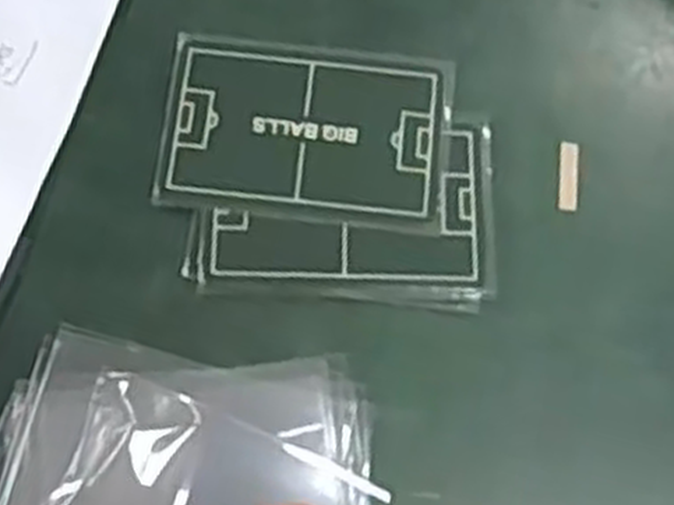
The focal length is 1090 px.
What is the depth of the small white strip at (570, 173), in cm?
34.0
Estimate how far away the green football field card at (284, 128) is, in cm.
33.9
